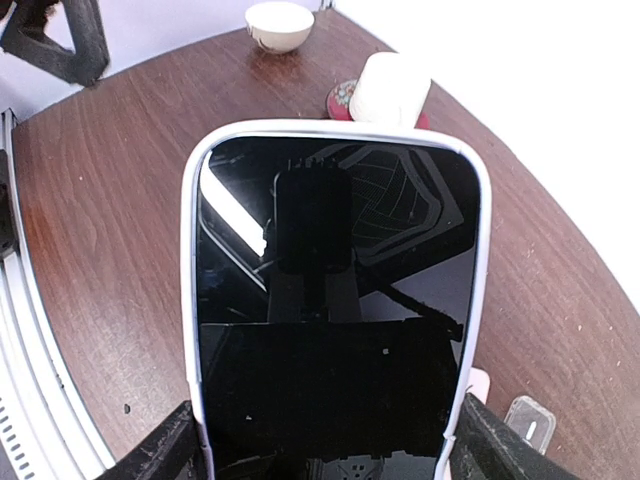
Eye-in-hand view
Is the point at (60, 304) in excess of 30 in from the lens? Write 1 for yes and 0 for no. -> 0
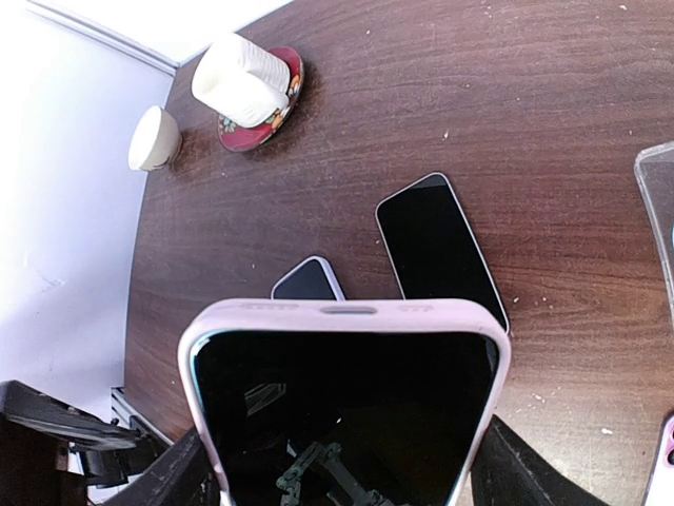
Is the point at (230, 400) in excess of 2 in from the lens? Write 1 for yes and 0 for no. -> 1
